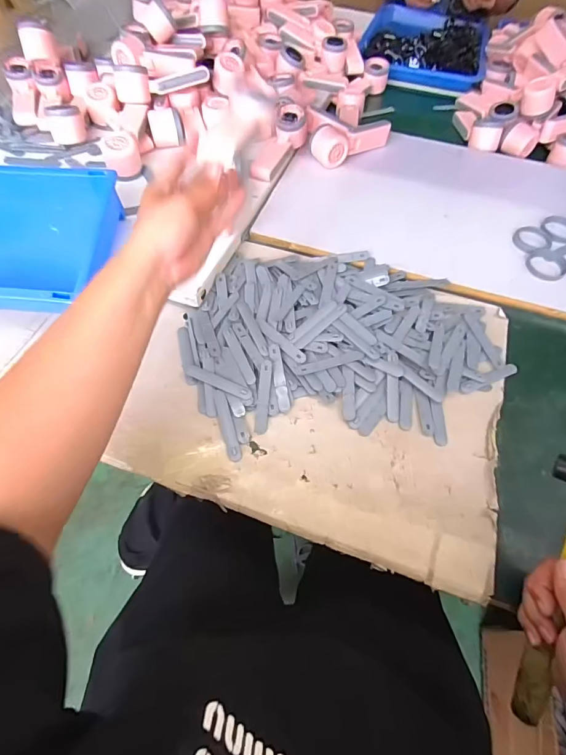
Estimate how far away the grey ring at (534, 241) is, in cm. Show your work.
Edge pixels: (511, 240), (550, 240)
Real size ≈ 6.4 cm
Size in the image = 550 − 511 = 39 px
Focal length ≈ 390 px
Distance from the camera = focal length × real size / size in the image = 390 × 6.4 / 39 = 64.0 cm
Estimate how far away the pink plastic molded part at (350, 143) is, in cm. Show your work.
Edge pixels: (309, 143), (386, 143)
Real size ≈ 14.6 cm
Size in the image = 386 − 309 = 77 px
Distance from the camera = focal length × real size / size in the image = 390 × 14.6 / 77 = 73.9 cm
